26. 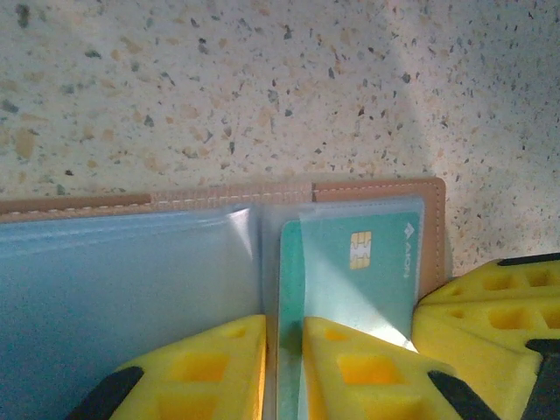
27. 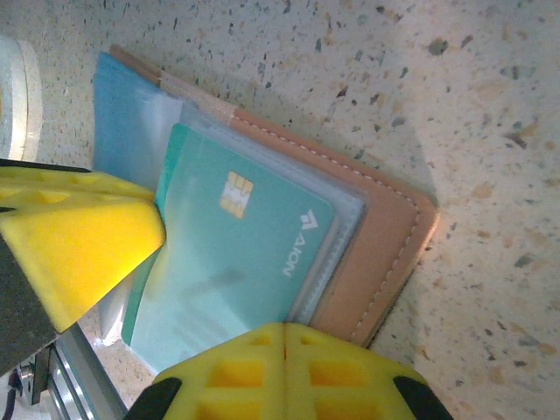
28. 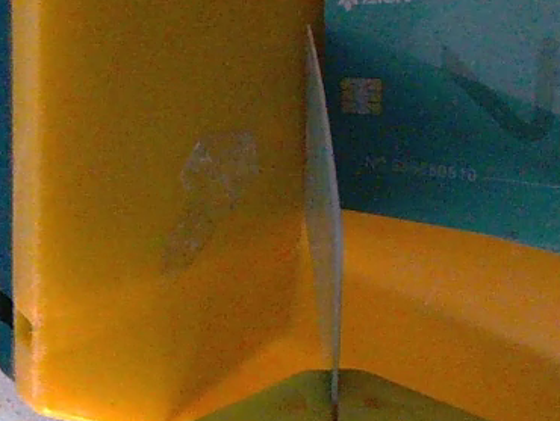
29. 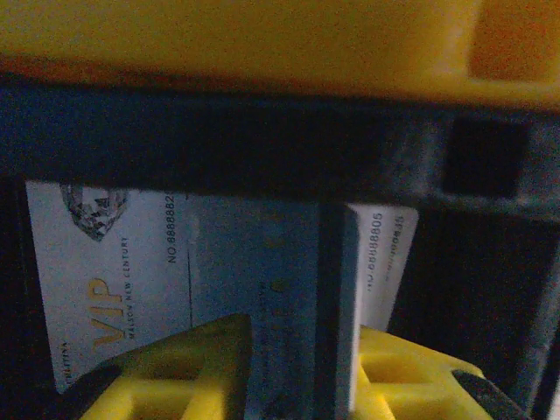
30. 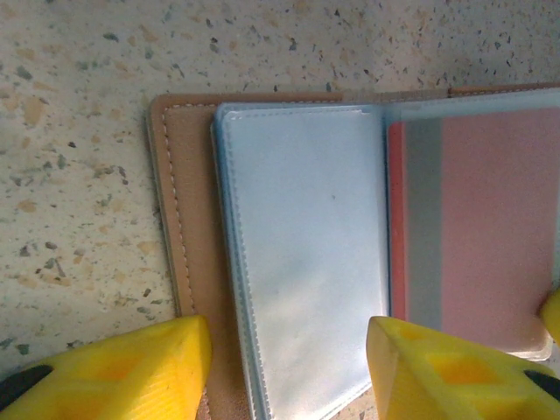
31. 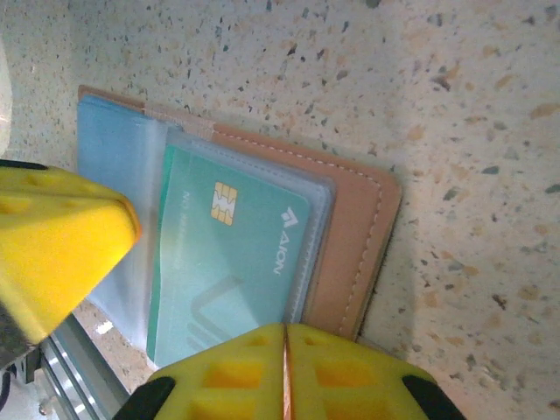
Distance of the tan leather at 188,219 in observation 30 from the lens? ~8.5 centimeters.
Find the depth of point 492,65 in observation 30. ~15.1 centimeters.
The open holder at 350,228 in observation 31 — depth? ~8.1 centimeters.
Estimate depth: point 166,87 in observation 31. ~12.5 centimeters.
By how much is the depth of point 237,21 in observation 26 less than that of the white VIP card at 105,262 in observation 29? 2.6 centimeters.
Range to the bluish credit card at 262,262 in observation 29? ~10.6 centimeters.
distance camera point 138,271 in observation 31 ~14.0 centimeters.
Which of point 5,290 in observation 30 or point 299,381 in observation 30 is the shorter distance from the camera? Point 5,290 in observation 30.
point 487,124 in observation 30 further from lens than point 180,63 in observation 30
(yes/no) Yes.
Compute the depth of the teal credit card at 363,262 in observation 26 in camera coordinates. ~10.3 centimeters.
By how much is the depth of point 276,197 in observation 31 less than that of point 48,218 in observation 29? 2.1 centimeters.
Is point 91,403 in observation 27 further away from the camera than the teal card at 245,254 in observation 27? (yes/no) Yes.
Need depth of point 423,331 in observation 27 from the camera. ~7.4 centimeters.
